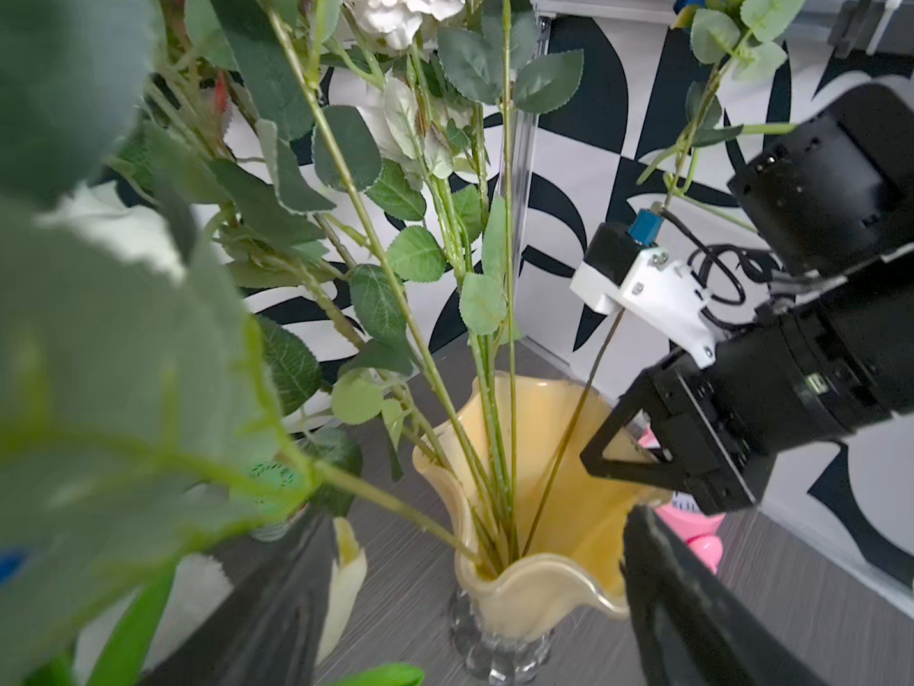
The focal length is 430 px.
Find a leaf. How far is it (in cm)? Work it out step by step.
Location: (546, 85)
Edges: (514, 88), (581, 78)
Size in pixels = sqrt((581 - 514)^2 + (88 - 78)^2) = 68 px
Physical size ≈ 3.5 cm
Distance from the camera = focal length * physical size / size in pixels = 430 * 3.5 / 68 = 22.1 cm
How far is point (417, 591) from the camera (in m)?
0.401
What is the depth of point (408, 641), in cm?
37.0
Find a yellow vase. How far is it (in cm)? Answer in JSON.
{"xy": [567, 574], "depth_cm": 20.9}
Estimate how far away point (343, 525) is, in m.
0.159
